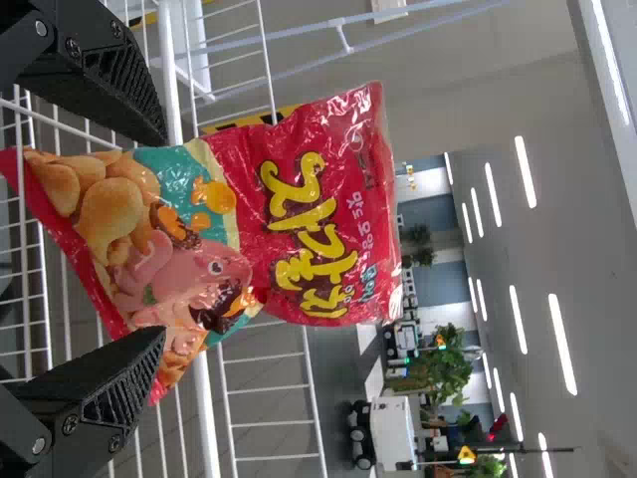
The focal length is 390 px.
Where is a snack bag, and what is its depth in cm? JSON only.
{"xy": [189, 238], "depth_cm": 21.4}
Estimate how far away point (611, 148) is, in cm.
27.5
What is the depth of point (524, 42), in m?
1.246
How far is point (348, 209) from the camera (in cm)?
24.4
